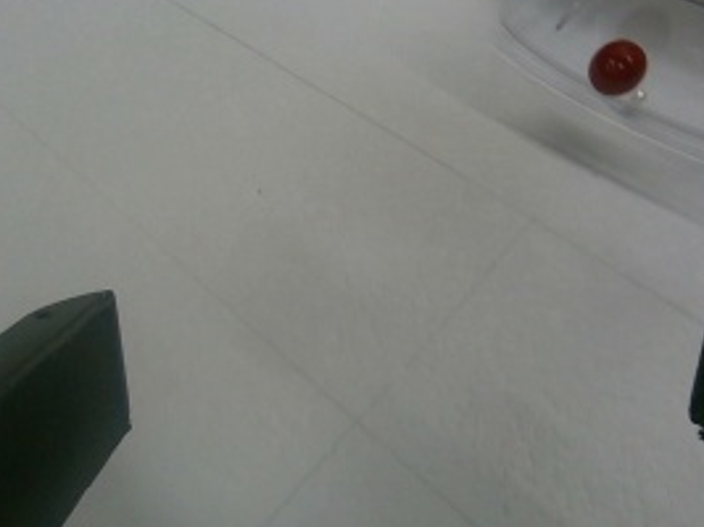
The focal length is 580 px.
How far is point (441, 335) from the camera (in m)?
0.184
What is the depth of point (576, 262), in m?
0.190
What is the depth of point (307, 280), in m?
0.198
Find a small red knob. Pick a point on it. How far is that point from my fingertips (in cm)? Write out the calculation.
Where the fingertips would meet: at (400, 309), depth ≈ 11.2 cm
Small red knob: at (618, 67), depth ≈ 18.0 cm
Forward = object depth - fingertip depth = 18.0 - 11.2 = 6.8 cm
Right of the fingertips ≈ 7.4 cm
Down from the fingertips ≈ -7.3 cm
Distance = √(forward² + right² + down²) = √(6.8² + 7.4² + (-7.3)²) = 12.4 cm
